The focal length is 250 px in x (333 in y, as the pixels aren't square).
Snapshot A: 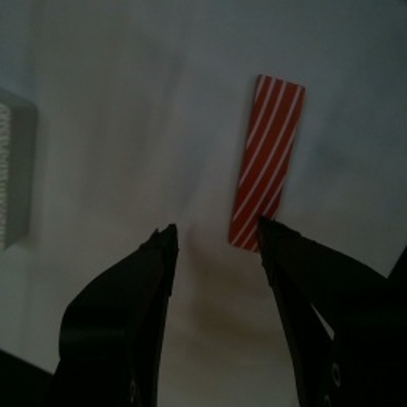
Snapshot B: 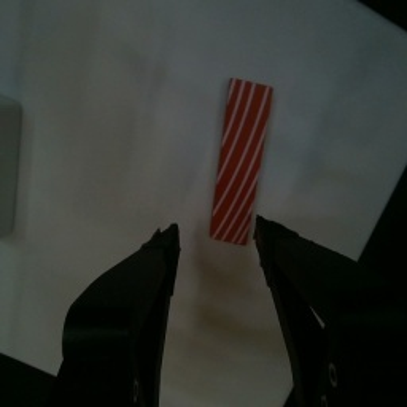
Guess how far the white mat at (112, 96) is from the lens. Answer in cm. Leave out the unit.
15.4
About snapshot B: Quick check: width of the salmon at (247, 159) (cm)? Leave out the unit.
2.4
